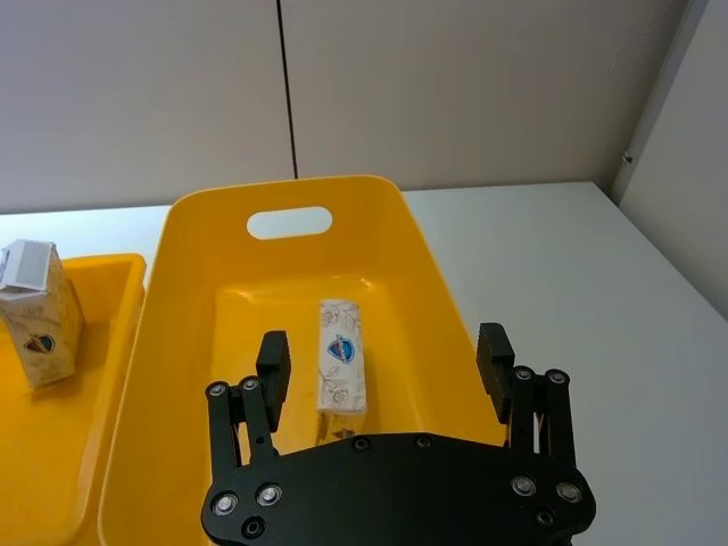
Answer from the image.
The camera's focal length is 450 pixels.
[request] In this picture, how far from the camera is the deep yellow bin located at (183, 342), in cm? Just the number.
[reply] 34.7
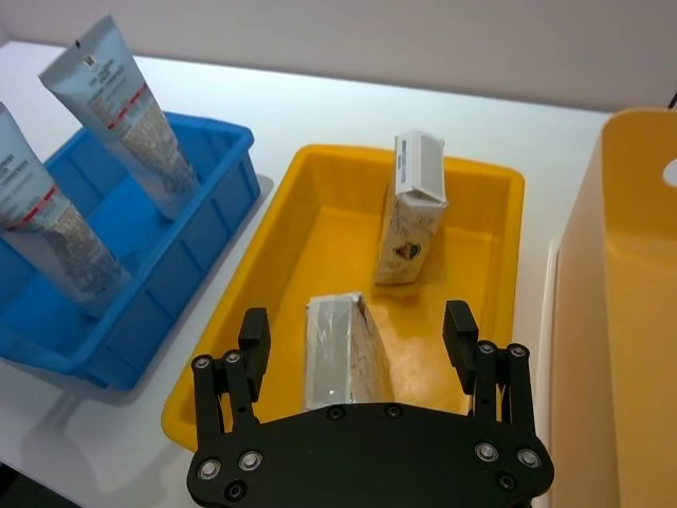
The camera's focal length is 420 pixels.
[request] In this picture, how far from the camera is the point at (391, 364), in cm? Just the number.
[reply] 30.1
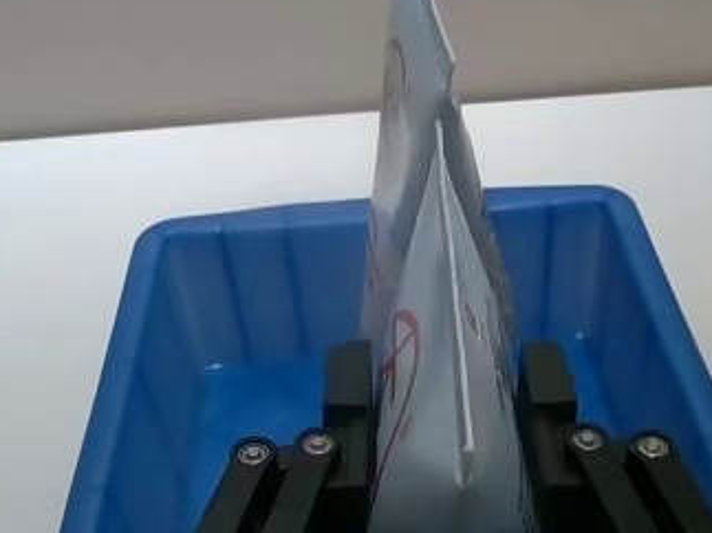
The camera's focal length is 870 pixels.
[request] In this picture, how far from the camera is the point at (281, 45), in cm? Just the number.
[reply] 46.8
